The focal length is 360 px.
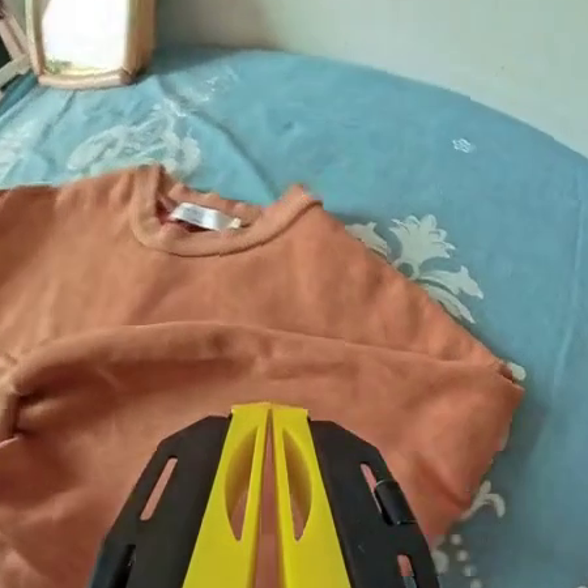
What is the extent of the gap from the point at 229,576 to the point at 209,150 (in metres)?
0.45

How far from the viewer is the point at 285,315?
0.938 ft

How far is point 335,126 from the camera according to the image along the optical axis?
433 mm

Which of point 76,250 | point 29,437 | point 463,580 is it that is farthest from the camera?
point 76,250

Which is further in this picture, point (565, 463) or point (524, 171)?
point (524, 171)

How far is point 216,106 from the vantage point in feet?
1.61

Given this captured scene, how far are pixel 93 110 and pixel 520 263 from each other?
670mm

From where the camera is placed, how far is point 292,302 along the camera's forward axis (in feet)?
0.95

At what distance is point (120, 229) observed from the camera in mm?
368

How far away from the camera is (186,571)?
53 mm

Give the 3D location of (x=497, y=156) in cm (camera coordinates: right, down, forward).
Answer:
(23.0, -17.3, 39.1)

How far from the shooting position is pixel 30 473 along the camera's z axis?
0.703 ft

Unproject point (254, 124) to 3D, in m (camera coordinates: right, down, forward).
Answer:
(-0.045, -0.215, 0.451)

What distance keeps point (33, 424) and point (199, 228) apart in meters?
0.23

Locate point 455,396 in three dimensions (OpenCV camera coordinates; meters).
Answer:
(0.106, 0.060, 0.219)

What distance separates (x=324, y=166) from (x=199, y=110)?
226 mm

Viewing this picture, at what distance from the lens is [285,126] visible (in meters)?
0.44

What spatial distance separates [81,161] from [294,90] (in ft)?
1.01

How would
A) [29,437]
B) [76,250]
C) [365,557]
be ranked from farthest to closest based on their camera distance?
[76,250]
[29,437]
[365,557]

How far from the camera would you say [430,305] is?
27.2 centimetres

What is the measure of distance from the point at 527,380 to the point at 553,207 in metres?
0.21

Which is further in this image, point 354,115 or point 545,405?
point 354,115

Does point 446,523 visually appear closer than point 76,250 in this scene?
Yes
